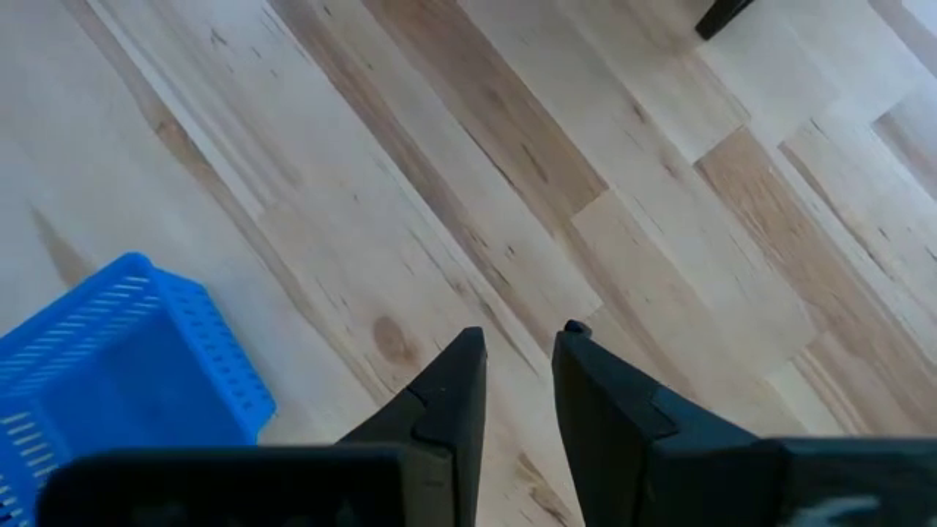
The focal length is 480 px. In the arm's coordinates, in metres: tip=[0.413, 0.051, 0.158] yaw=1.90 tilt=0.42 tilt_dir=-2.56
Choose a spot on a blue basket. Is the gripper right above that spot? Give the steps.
Blue basket: pixel (128, 374)
Going straight down, the gripper lands at: (529, 311)
Error right in the picture ≈ -0.235 m
Error up in the picture ≈ -0.039 m
Picture right, in the arm's axes = (cos(yaw), sin(yaw)) = (cos(1.90), sin(1.90)) = (-0.323, 0.946)
Picture up, in the arm's axes = (-sin(yaw), cos(yaw)) = (-0.946, -0.323)
Move = error right × picture right + error up × picture up = -0.235 × (-0.323, 0.946) + (-0.039) × (-0.946, -0.323) = (0.113, -0.210) m
Goal = tip + move = (0.413, 0.051) + (0.113, -0.210) = (0.526, -0.159) m
Distance to move = √(0.113² + (-0.210)²) = 0.238 m
Lined up (within 0.02 m)? 0.238 ≥ 0.02, so no
